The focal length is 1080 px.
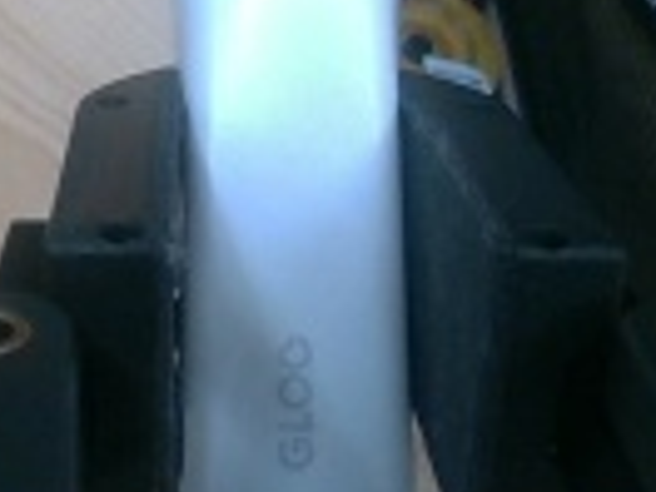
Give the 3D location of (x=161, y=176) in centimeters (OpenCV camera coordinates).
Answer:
(-1.4, -0.6, 8.7)

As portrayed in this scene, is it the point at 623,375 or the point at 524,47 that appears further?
the point at 524,47

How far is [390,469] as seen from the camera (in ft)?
0.311

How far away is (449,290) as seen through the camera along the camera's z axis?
0.290 feet

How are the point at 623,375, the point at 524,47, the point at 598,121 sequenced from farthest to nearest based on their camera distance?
1. the point at 524,47
2. the point at 598,121
3. the point at 623,375

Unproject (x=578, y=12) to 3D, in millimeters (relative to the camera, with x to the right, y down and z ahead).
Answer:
(37, -35, 163)

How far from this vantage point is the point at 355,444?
94 millimetres

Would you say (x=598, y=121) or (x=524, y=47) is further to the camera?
(x=524, y=47)

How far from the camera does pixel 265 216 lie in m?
0.096

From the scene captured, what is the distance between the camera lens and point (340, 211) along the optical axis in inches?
3.83

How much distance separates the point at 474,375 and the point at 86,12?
0.473 ft

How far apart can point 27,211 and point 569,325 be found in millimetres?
126

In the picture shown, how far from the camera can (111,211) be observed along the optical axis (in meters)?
0.081

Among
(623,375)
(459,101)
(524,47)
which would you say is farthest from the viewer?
(524,47)

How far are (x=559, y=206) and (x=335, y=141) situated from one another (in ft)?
0.076

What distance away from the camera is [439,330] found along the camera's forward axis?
0.301 feet

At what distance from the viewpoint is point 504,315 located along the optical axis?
3.13 inches

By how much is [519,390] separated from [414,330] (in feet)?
0.061

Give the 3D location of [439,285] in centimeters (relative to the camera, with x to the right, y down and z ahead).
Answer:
(0.9, 0.3, 9.1)

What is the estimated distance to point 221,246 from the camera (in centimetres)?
9.6

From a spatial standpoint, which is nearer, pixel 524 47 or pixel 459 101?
pixel 459 101

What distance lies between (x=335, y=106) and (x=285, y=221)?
1.2cm
